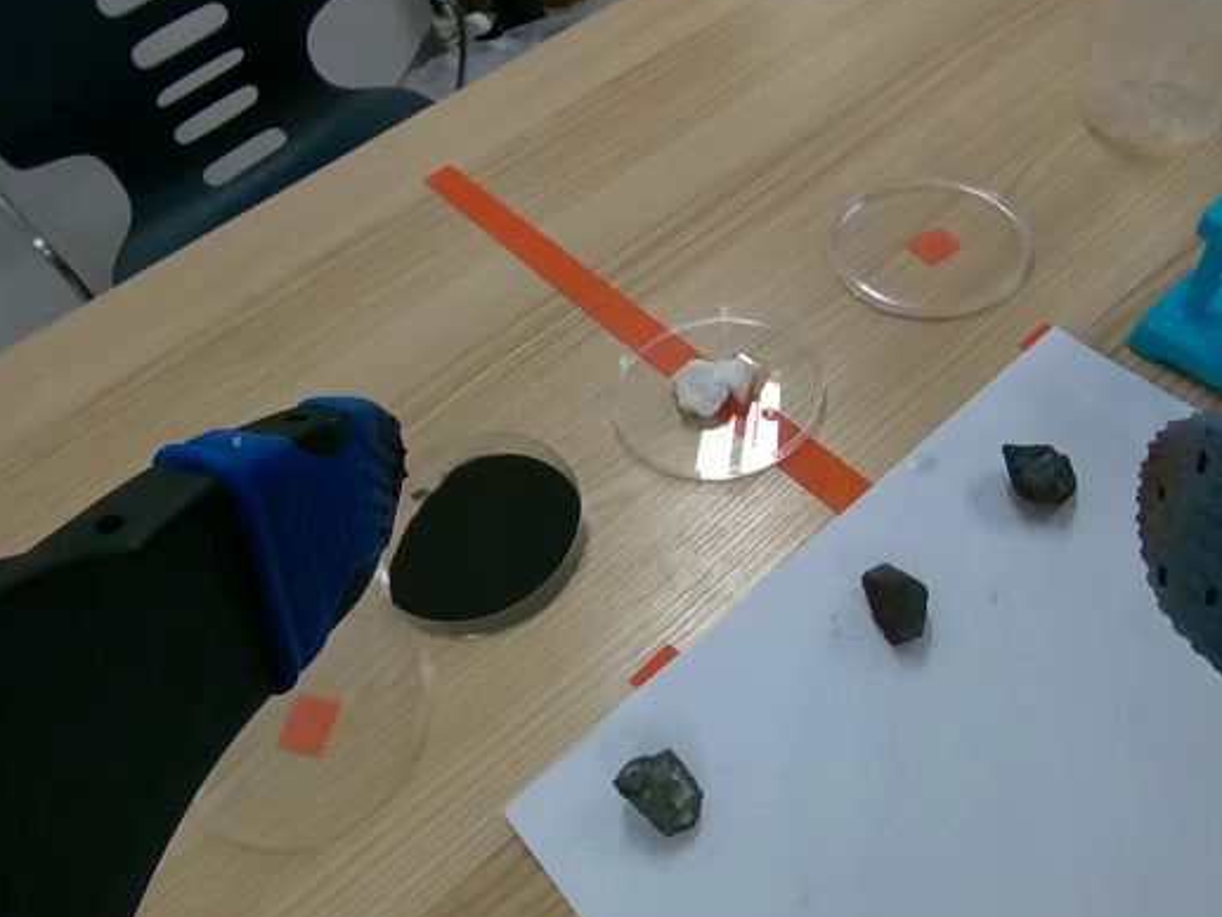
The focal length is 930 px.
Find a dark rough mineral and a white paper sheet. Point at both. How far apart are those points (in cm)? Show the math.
Dark rough mineral: at (653, 785), depth ≈ 28.6 cm
White paper sheet: at (1027, 797), depth ≈ 28.7 cm
Difference across the image ≈ 11.6 cm
Depth difference = 28.7 − 28.6 = 0.1 cm
Straight-line distance = √(difference across the image² + depth difference²) = √(11.6² + 0.1²) = 11.6 cm
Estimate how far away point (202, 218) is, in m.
1.043
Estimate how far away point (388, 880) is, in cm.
29.8
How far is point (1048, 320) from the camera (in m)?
0.402
